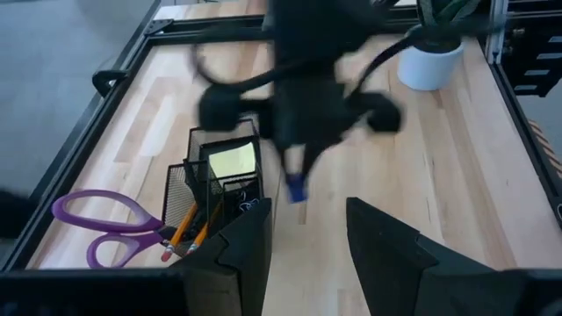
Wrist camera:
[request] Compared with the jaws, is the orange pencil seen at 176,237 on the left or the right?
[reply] left
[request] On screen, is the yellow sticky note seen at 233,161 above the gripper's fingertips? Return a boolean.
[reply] true
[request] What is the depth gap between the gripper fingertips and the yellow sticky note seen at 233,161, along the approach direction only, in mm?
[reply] 343 millimeters
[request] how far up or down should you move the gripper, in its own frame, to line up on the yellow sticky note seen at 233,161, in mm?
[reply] 107 millimeters down
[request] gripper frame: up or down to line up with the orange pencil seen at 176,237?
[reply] down
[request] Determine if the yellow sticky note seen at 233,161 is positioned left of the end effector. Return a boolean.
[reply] true
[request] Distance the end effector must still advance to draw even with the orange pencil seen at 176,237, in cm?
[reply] 16.1 centimeters
